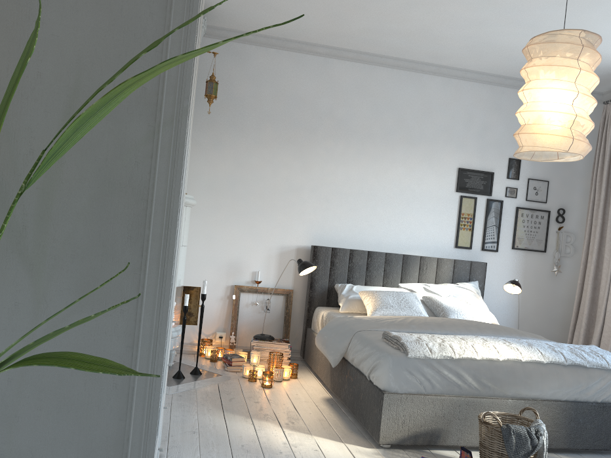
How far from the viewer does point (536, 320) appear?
5735 mm

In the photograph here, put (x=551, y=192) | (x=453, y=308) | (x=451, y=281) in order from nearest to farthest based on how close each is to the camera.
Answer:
(x=453, y=308), (x=451, y=281), (x=551, y=192)

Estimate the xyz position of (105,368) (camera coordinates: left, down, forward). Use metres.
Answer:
(0.28, 0.19, 0.80)

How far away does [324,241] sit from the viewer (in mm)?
5301

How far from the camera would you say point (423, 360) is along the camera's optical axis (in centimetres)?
318

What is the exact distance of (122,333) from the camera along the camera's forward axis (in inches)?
53.7

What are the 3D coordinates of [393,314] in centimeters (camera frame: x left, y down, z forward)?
(-68, 67, 449)

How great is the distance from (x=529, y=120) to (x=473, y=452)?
1855 millimetres

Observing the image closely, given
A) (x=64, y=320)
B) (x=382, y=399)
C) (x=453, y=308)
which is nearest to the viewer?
(x=64, y=320)

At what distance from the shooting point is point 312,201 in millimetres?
5275

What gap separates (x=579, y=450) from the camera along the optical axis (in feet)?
11.4

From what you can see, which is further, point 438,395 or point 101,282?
point 438,395

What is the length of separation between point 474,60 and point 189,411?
12.5 feet

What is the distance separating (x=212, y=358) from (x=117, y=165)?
12.4ft

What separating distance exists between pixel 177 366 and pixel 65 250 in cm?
337

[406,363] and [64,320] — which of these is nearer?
[64,320]

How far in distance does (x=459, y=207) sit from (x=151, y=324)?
4.58 meters

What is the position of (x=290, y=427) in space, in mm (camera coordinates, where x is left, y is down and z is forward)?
(86, 1157, 3358)

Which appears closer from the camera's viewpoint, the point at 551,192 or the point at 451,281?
the point at 451,281

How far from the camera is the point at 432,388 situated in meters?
3.17

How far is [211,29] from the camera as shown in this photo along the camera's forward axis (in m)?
5.00

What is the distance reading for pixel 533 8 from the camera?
399 cm

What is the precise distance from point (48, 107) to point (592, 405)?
332cm
